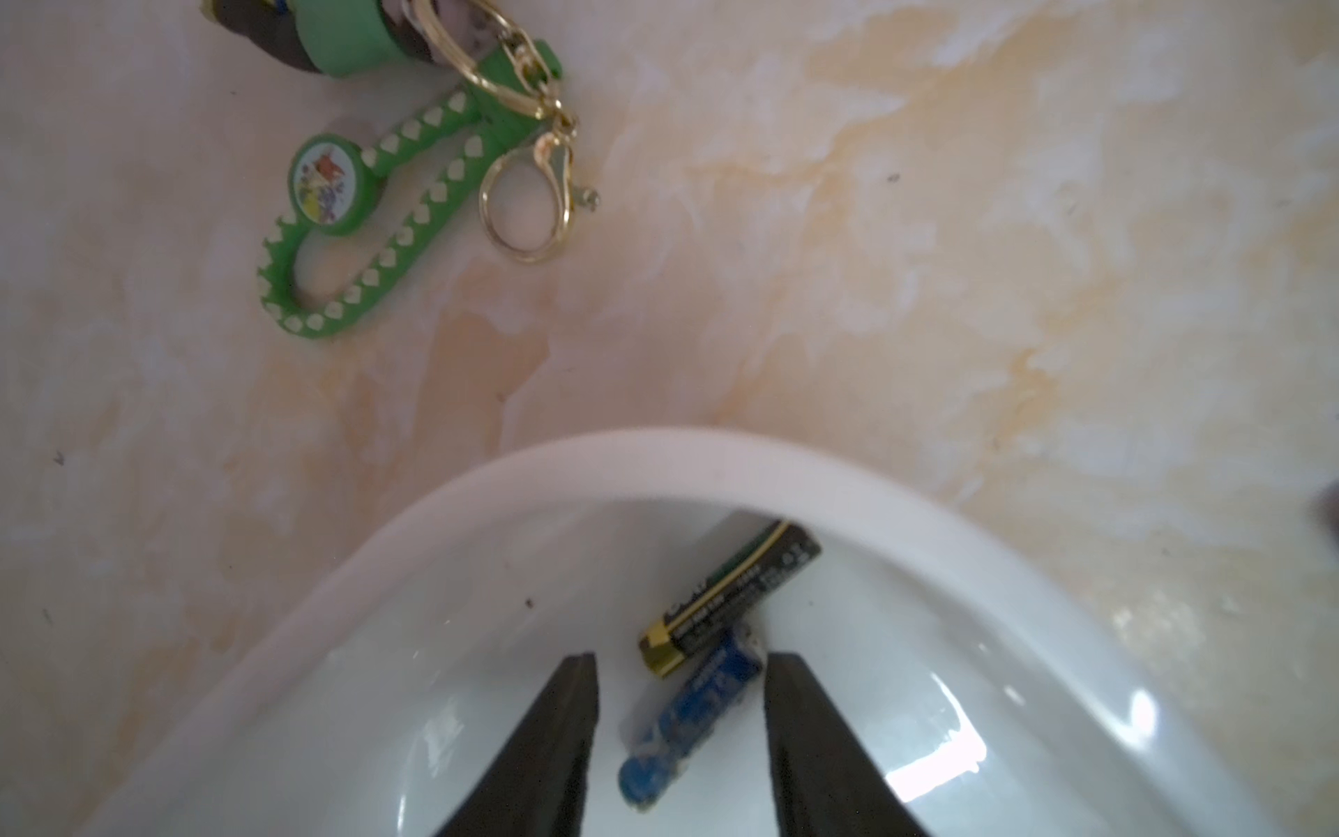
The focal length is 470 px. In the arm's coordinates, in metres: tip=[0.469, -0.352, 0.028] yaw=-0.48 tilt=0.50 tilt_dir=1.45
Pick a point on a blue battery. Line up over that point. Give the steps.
Blue battery: at (689, 718)
Going straight down, the gripper lands at: (681, 663)
Offset right in the picture ≈ 0.002 m
Offset up in the picture ≈ -0.011 m
Picture right, in the arm's axes = (cos(yaw), sin(yaw)) = (cos(-0.48), sin(-0.48)) = (0.887, -0.462)
Picture up, in the arm's axes = (-sin(yaw), cos(yaw)) = (0.462, 0.887)
Move = offset right * picture right + offset up * picture up = 0.002 * (0.887, -0.462) + (-0.011) * (0.462, 0.887) = (-0.003, -0.011) m
Goal = tip + move = (0.469, -0.352) + (-0.003, -0.011) = (0.466, -0.363) m
Length of the move = sqrt((-0.003)^2 + (-0.011)^2) = 0.011 m
Lined up before moving (within 0.02 m)? 0.011 < 0.02, so yes
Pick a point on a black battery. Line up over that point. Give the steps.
Black battery: at (732, 602)
Going straight down, the gripper lands at: (681, 663)
Offset right in the picture ≈ 0.011 m
Offset up in the picture ≈ 0.014 m
Picture right, in the arm's axes = (cos(yaw), sin(yaw)) = (cos(-0.48), sin(-0.48)) = (0.887, -0.462)
Picture up, in the arm's axes = (-sin(yaw), cos(yaw)) = (0.462, 0.887)
Move = offset right * picture right + offset up * picture up = 0.011 * (0.887, -0.462) + 0.014 * (0.462, 0.887) = (0.016, 0.007) m
Goal = tip + move = (0.469, -0.352) + (0.016, 0.007) = (0.485, -0.345) m
Length of the move = sqrt(0.016^2 + 0.007^2) = 0.017 m
Lined up before moving (within 0.02 m)? 0.017 < 0.02, so yes
